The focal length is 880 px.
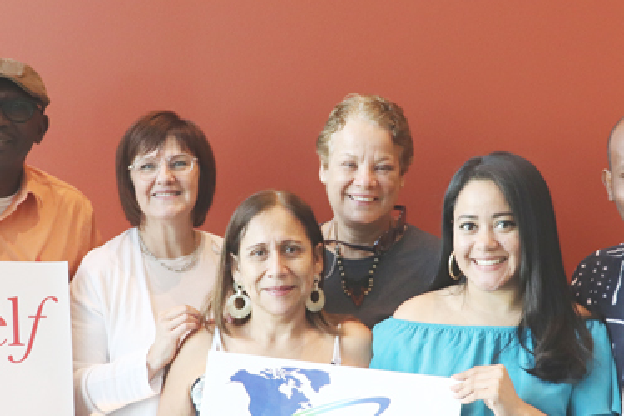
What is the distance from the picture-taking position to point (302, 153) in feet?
8.61

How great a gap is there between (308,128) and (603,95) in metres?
0.85

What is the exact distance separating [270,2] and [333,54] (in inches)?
9.4

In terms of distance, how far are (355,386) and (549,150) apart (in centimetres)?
113

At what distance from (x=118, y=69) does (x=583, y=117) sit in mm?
1362

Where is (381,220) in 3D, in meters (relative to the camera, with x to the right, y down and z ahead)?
(0.18, 0.03, 2.25)

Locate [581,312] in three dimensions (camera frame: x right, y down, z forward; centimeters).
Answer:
(58, 22, 186)

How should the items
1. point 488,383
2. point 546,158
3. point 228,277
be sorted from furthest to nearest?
point 546,158
point 228,277
point 488,383

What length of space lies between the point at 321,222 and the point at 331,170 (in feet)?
1.11

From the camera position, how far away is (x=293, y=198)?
6.17ft

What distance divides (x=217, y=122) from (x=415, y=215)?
0.65m

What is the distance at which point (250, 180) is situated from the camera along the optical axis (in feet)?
8.71

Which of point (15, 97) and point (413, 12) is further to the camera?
point (413, 12)

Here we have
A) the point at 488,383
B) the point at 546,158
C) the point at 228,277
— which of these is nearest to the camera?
the point at 488,383

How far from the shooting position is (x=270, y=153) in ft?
8.65

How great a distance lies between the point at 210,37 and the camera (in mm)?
2634

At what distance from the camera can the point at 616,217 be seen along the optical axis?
251 centimetres

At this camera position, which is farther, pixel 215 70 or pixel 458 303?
pixel 215 70

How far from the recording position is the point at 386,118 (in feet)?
7.24

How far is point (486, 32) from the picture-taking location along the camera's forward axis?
2.54 m

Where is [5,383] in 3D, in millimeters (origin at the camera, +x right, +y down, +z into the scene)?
(-695, 401, 2024)

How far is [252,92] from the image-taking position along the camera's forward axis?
8.61ft

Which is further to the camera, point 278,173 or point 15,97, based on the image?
point 278,173
